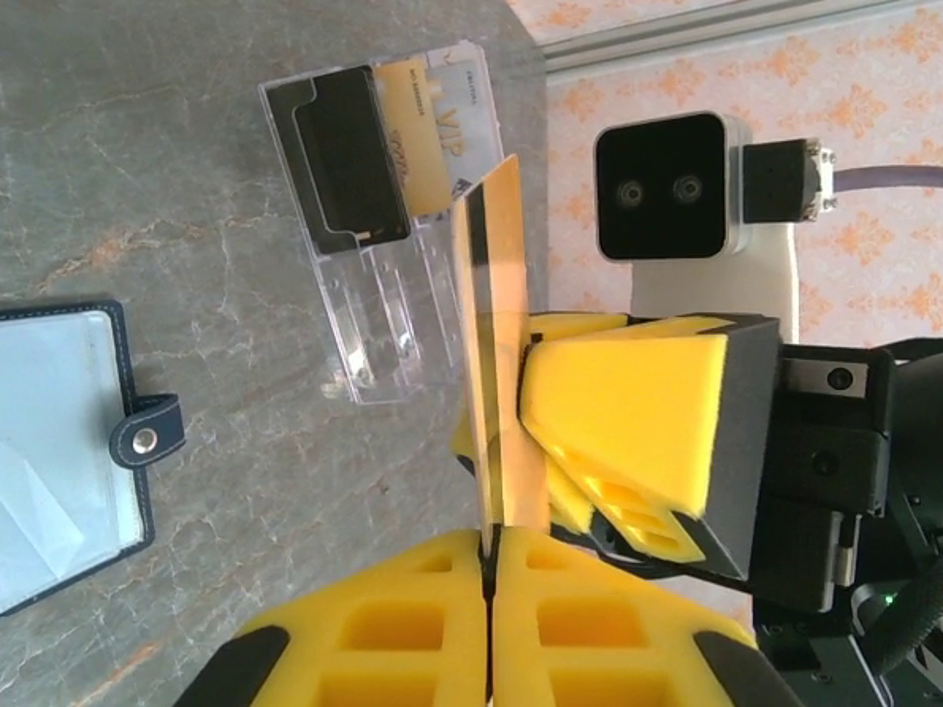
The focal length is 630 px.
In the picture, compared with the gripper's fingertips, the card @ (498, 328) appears higher.
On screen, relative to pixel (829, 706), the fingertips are higher.
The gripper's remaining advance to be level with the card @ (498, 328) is 20 millimetres.
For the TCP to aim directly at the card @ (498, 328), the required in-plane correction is 1 millimetre to the right and 29 millimetres up.
